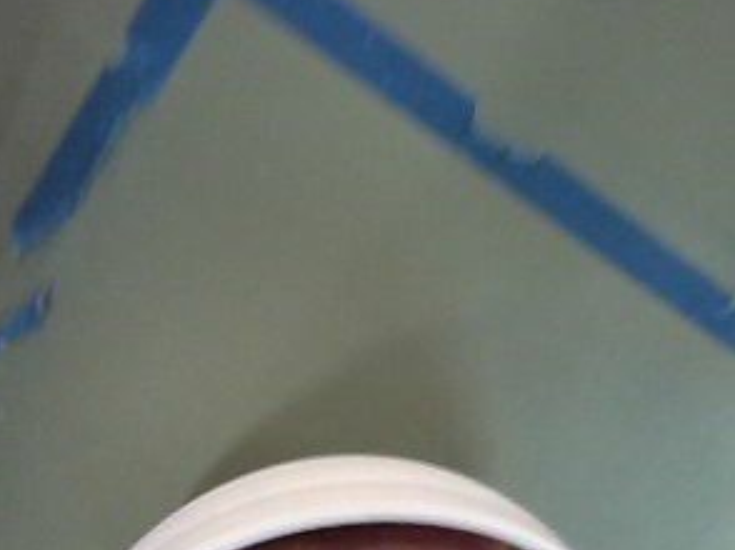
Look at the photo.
how far away is the spot at pixel column 308, row 186 from the camera in this shot
Tell me briefly.
=> The range from the camera to the spot at pixel column 308, row 186 is 22.4cm.
Depth estimate for the spot at pixel column 366, row 196, please. Tell me briefly.
=> The spot at pixel column 366, row 196 is at a depth of 22.6cm.
what is distance of the spot at pixel column 656, row 138 to the camera
Tell me briefly.
=> The range from the camera to the spot at pixel column 656, row 138 is 22.9cm.
Give me the range from the camera to the spot at pixel column 196, row 18. Tell me briefly.
=> From the lens, the spot at pixel column 196, row 18 is about 21.1cm away.
How far is the spot at pixel column 696, row 41 from where the picture was taken? Tell me briefly.
=> From the viewpoint of this photo, the spot at pixel column 696, row 41 is 22.3cm away.
